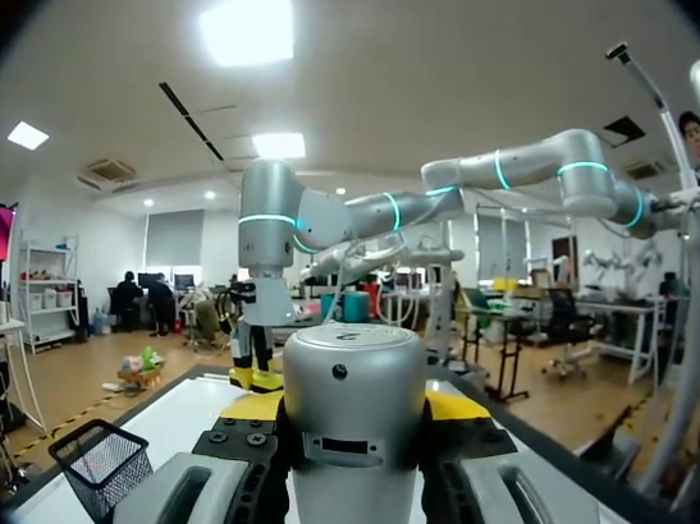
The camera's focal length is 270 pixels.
real distance the surface at (476, 308) to the surface at (554, 115): 2190 mm
real distance the surface at (548, 141) to the surface at (242, 354): 745 mm
real distance the surface at (323, 97) to the surface at (335, 230): 2249 mm
depth at the surface at (335, 230): 505 mm
estimated depth of the surface at (476, 308): 2241 mm
sensor-to-surface at (435, 400) distance: 86 mm
